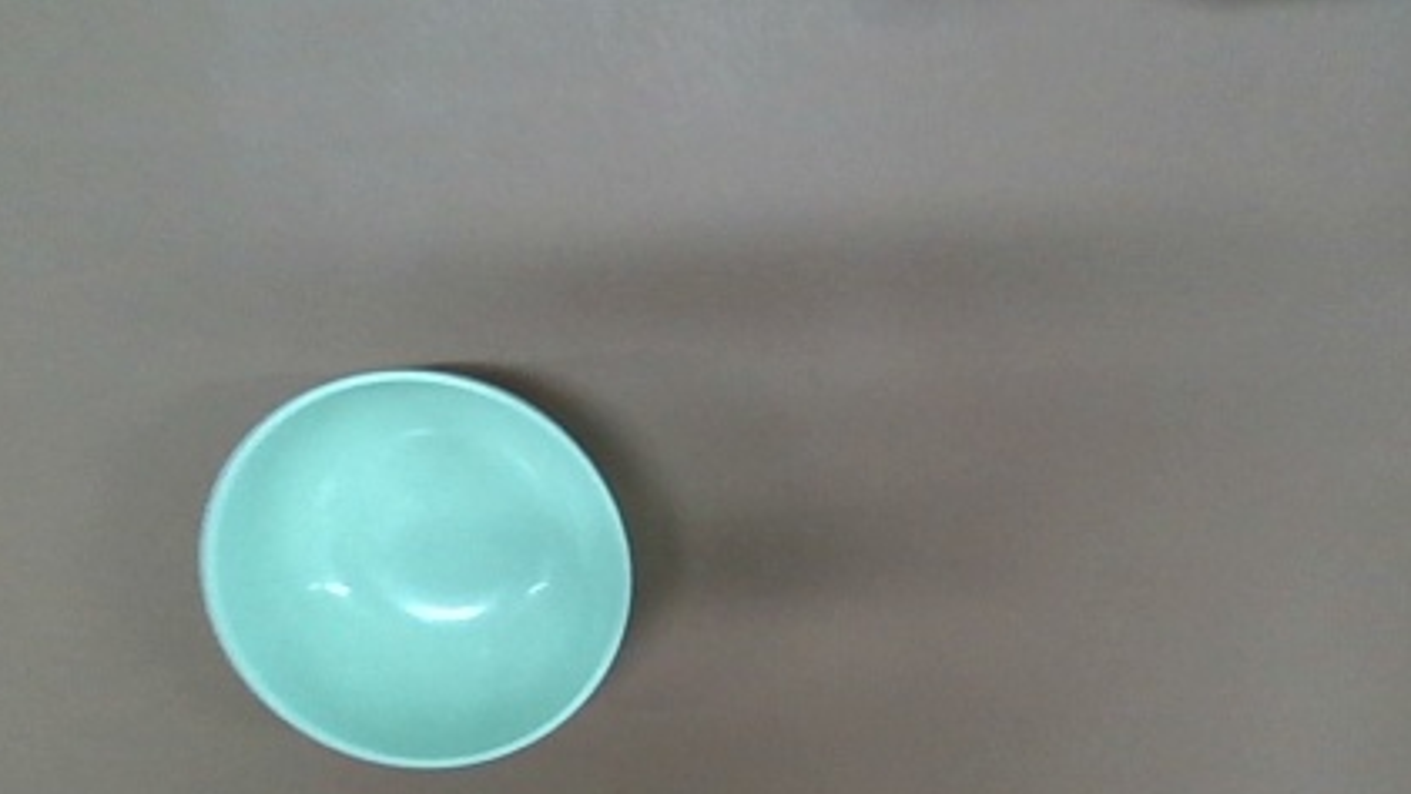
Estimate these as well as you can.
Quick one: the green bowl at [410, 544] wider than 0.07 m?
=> yep
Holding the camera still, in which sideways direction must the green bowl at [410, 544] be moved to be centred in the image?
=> right
